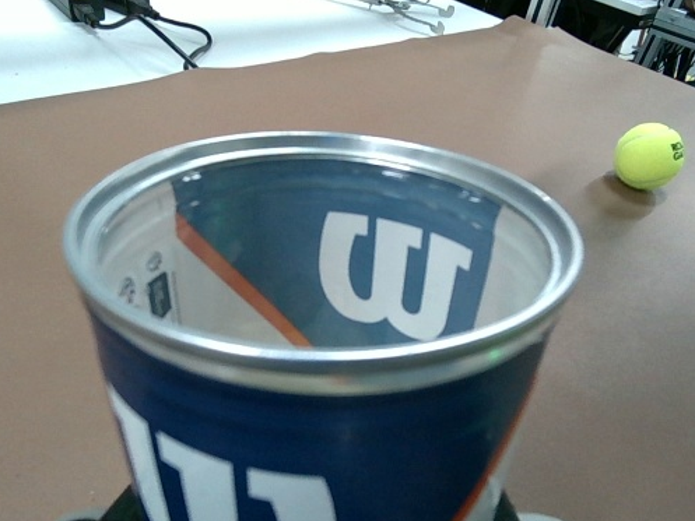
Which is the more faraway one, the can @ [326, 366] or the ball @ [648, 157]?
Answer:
The ball, it's more distant.
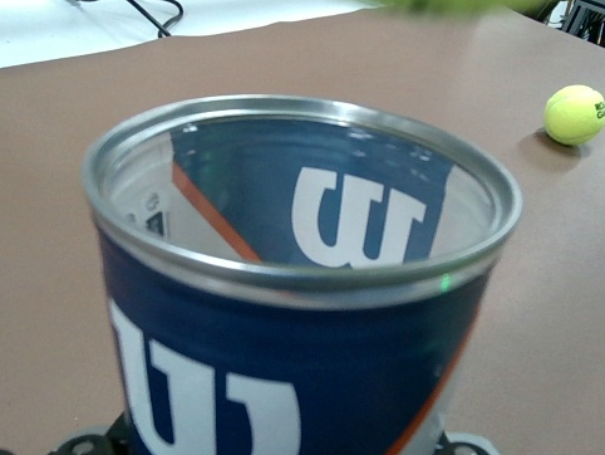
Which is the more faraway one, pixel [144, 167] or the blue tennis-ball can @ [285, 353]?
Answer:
Pixel [144, 167], it's more distant.
